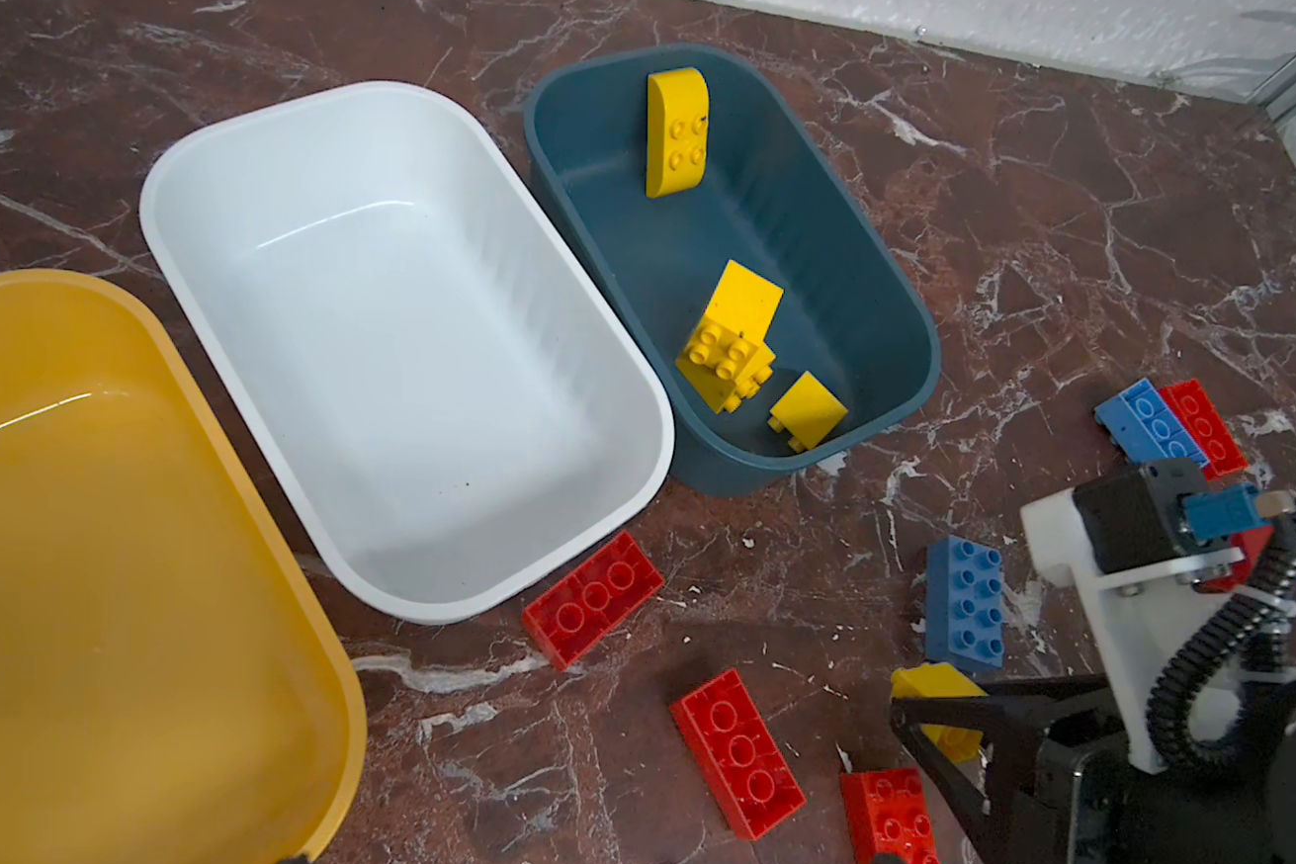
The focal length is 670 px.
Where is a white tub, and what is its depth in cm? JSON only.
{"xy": [442, 383], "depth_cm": 35.4}
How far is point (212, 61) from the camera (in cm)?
39.7
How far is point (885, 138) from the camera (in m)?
0.507
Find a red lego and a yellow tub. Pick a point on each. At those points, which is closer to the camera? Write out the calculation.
Red lego: at (744, 770), depth: about 30.7 cm
Yellow tub: at (13, 687), depth: about 26.7 cm
Depths: 26.7 < 30.7
Closer: yellow tub
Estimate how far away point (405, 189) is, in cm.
37.6
